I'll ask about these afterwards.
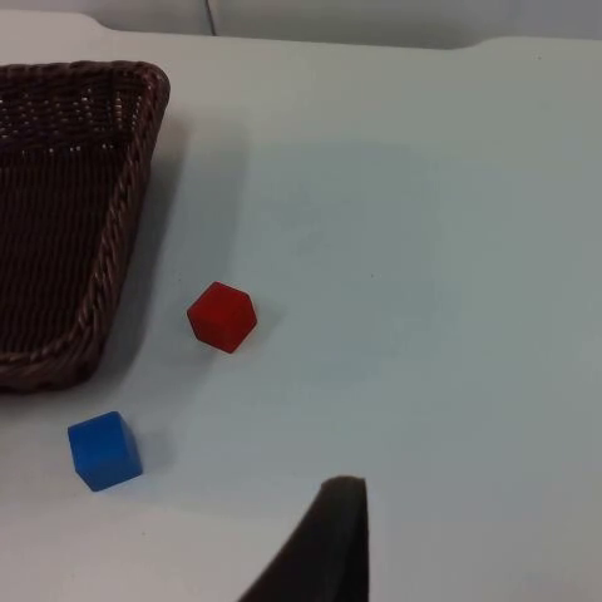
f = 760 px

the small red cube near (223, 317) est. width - 3.9 cm
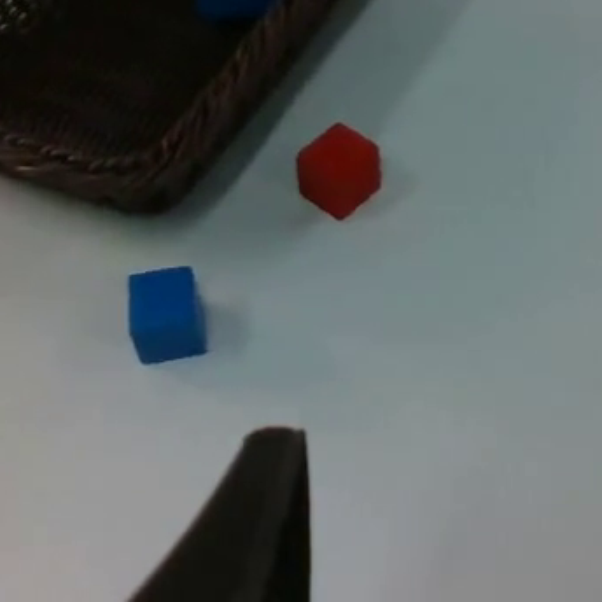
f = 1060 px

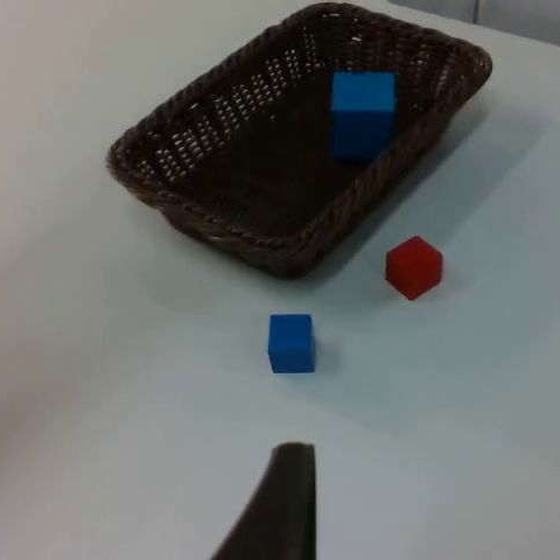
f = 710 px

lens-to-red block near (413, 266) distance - 49.9 cm
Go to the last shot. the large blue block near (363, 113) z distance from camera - 56.2 cm
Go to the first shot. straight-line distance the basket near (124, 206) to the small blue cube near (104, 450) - 16.2 cm
